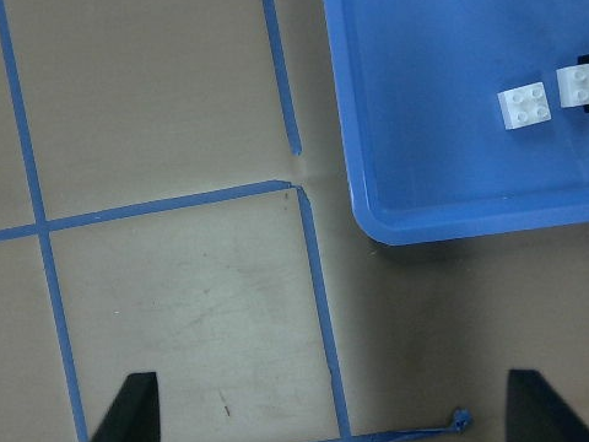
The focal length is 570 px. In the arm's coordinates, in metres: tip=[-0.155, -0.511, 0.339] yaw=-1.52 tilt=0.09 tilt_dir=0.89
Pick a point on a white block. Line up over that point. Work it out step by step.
White block: pixel (524, 103)
Going straight down, the gripper lands at: (333, 220)
Error right in the image ≈ 0.157 m
Error up in the image ≈ 0.101 m
Image right, in the arm's axes = (cos(yaw), sin(yaw)) = (cos(-1.52), sin(-1.52)) = (0.051, -0.999)
Image up, in the arm's axes = (-sin(yaw), cos(yaw)) = (0.999, 0.051)
Move = error right * image right + error up * image up = 0.157 * (0.051, -0.999) + 0.101 * (0.999, 0.051) = (0.109, -0.152) m
Target = tip + move = (-0.155, -0.511) + (0.109, -0.152) = (-0.046, -0.663) m
Length of the move = sqrt(0.109^2 + (-0.152)^2) = 0.187 m
Already lined up (within 0.02 m)? 0.187 >= 0.02, so no
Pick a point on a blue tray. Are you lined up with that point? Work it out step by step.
Blue tray: pixel (458, 5)
Going straight down, the gripper lands at: (333, 220)
Error right in the image ≈ 0.108 m
Error up in the image ≈ 0.187 m
Image right, in the arm's axes = (cos(yaw), sin(yaw)) = (cos(-1.52), sin(-1.52)) = (0.051, -0.999)
Image up, in the arm's axes = (-sin(yaw), cos(yaw)) = (0.999, 0.051)
Move = error right * image right + error up * image up = 0.108 * (0.051, -0.999) + 0.187 * (0.999, 0.051) = (0.192, -0.098) m
Target = tip + move = (-0.155, -0.511) + (0.192, -0.098) = (0.037, -0.609) m
Length of the move = sqrt(0.192^2 + (-0.098)^2) = 0.216 m
Lined up (within 0.02 m)? 0.216 >= 0.02, so no
